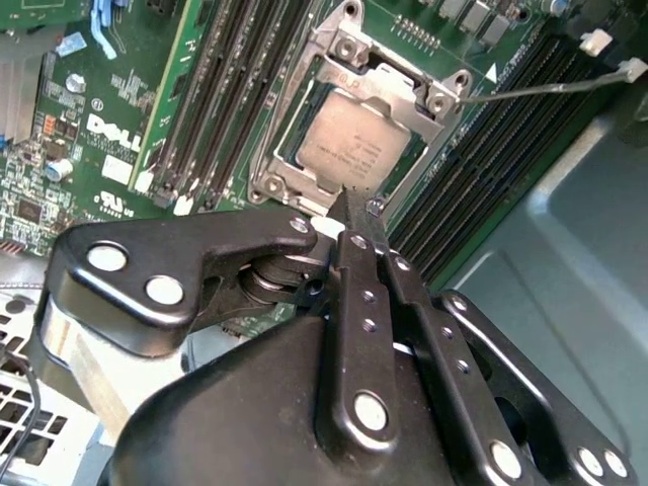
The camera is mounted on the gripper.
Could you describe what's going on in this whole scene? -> A black multi-jointed robotic gripper reaches over a green computer circuit board. Near its fingertips is a square metal-topped processor sitting in a silvery socket frame, with long dark memory slots on either side. Part of a grey metal case shows at the right, and a perforated metal panel is at the lower left.
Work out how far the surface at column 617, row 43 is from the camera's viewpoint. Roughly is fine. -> about 151 mm
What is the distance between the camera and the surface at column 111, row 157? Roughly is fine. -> about 194 mm
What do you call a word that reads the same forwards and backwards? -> A palindrome
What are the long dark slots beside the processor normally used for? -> They normally hold a computer's memory modules.
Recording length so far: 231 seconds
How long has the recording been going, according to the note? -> 231 seconds
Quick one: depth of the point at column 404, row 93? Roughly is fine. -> about 165 mm
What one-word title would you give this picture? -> Motherboard
